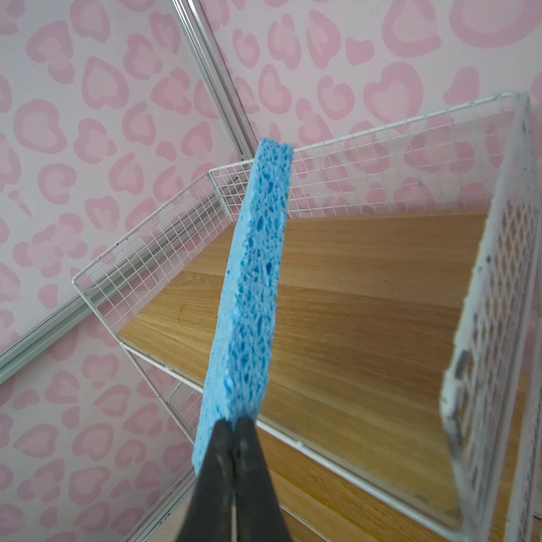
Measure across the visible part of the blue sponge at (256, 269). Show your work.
True size ≈ 9.4 cm
Opposite edges: (229, 421), (280, 144)
Size in pixels = sqrt((280 - 229)^2 + (421 - 144)^2) = 282 px
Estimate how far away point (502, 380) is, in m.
0.13
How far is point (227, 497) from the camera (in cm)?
6.7
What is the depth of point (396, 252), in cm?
23.1
